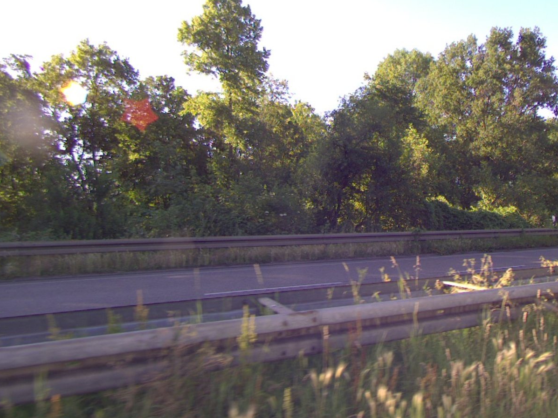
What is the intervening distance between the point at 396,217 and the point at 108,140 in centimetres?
4026

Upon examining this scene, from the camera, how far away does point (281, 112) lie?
5817 centimetres

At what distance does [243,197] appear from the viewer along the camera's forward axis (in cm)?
1754

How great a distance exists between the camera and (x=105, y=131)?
51.1 meters

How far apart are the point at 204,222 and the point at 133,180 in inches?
1084

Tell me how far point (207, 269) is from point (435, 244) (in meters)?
8.58

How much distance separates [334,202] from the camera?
19820 millimetres

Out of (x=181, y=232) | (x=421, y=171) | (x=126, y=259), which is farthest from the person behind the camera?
(x=421, y=171)

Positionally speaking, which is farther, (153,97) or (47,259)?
(153,97)

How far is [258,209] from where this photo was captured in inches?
672

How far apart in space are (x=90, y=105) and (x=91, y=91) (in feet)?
6.09

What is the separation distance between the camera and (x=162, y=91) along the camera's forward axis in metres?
48.6

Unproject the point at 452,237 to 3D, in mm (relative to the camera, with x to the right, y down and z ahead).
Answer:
(6491, 1039, 16569)

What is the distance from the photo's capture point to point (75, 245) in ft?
38.9

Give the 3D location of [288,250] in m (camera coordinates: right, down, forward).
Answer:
(0.33, 1.20, 14.03)

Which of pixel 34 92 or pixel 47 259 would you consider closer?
pixel 47 259

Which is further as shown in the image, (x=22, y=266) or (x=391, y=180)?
(x=391, y=180)

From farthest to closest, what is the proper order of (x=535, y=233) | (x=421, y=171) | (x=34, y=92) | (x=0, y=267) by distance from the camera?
(x=34, y=92)
(x=421, y=171)
(x=535, y=233)
(x=0, y=267)

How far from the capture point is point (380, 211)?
921 inches

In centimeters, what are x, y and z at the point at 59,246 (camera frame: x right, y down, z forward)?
(-519, 86, 1171)

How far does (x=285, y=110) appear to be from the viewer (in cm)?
5824

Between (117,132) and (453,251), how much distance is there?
3479 cm

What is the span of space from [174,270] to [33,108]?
48.3 m
